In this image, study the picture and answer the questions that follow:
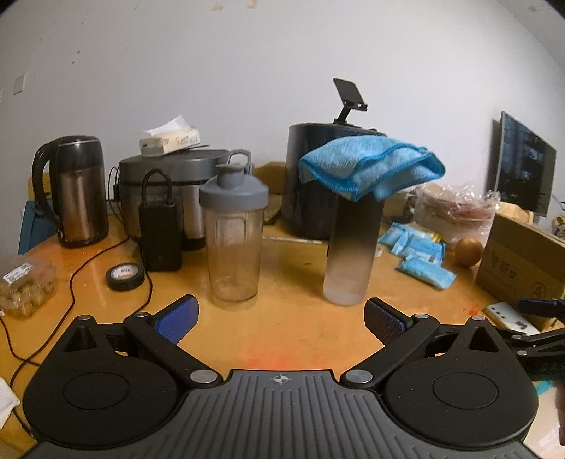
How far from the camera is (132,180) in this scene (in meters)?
0.46

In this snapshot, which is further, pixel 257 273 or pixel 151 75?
pixel 151 75

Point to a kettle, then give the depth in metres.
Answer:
(76,192), 0.471 metres

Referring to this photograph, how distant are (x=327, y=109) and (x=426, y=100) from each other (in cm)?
51.4

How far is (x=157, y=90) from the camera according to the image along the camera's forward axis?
81.9cm

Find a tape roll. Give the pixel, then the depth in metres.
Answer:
(125,276), 0.403 metres

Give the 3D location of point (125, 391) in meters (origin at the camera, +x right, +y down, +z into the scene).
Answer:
(-0.038, 0.038, 0.049)

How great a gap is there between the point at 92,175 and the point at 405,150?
25.23 inches

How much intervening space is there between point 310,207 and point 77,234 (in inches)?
23.21

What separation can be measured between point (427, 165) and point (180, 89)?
92.0 cm

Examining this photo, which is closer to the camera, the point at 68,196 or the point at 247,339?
the point at 247,339

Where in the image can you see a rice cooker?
(177, 184)

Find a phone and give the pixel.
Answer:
(509, 316)

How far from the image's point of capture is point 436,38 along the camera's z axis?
0.84 m

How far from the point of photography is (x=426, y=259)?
549 mm

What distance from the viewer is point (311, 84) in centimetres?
90.1

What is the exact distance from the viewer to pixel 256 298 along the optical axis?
0.40 metres

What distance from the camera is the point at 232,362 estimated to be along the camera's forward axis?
283 mm

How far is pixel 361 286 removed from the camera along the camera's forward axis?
39.8cm

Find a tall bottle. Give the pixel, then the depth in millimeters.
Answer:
(350, 254), 377 millimeters

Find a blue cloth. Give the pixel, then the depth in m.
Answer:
(367, 166), 0.301 m

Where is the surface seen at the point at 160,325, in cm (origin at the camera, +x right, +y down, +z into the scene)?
(-5.1, 3.7, 10.0)

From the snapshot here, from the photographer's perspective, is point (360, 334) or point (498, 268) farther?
point (498, 268)
